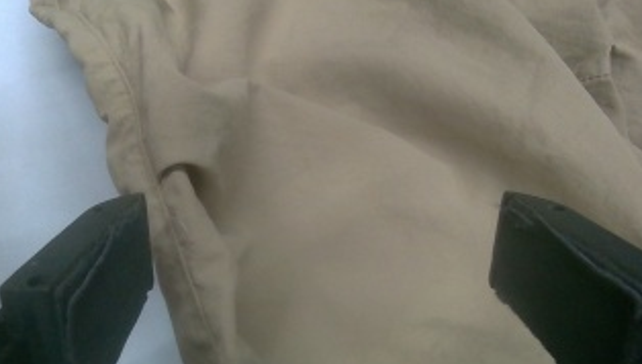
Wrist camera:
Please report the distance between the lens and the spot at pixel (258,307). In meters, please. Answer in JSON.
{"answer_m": 0.135}

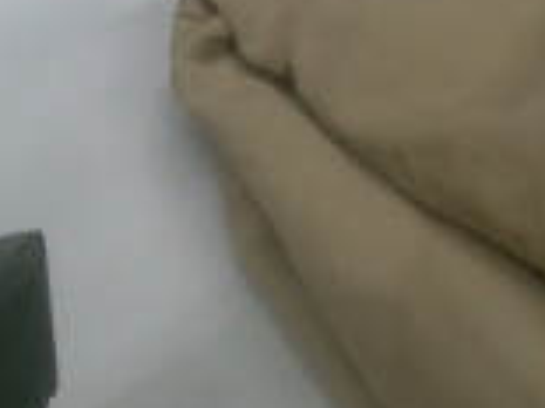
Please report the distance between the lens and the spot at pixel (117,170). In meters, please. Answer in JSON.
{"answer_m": 0.160}

